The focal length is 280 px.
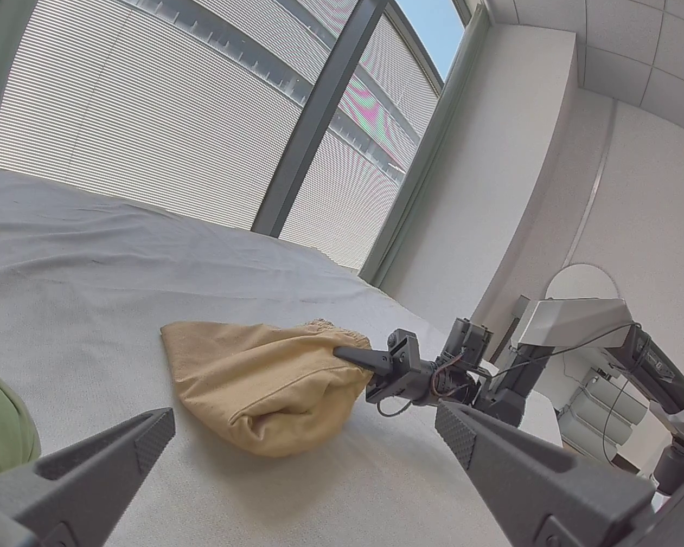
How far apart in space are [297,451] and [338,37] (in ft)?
6.050

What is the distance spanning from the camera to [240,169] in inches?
50.41

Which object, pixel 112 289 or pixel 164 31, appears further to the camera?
pixel 164 31

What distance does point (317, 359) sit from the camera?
1.033 feet

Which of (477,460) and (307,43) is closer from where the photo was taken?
(477,460)

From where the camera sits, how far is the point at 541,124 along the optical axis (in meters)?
1.747

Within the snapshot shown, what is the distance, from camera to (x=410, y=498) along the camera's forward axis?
282 millimetres

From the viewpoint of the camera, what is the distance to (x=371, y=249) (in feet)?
7.042

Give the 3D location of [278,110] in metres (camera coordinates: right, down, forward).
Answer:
(-0.303, -0.835, 1.285)

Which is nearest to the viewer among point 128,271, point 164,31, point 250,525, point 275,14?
point 250,525

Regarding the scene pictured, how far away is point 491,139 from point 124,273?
2383mm

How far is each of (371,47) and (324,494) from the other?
200.0 cm

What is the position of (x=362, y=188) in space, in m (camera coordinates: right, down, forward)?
(0.147, -0.569, 1.870)

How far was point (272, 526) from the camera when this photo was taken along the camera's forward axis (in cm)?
18.4

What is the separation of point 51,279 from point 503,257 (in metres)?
2.221

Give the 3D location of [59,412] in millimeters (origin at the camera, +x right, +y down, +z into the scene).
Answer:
(-240, 126, 154)

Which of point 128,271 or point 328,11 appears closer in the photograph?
point 128,271

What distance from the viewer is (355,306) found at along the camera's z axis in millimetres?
943

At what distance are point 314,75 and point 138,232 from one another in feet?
4.192

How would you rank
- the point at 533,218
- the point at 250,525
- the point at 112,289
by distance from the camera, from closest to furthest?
the point at 250,525
the point at 112,289
the point at 533,218

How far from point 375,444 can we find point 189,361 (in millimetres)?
266

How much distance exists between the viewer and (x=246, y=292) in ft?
2.002

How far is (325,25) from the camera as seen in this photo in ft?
4.006
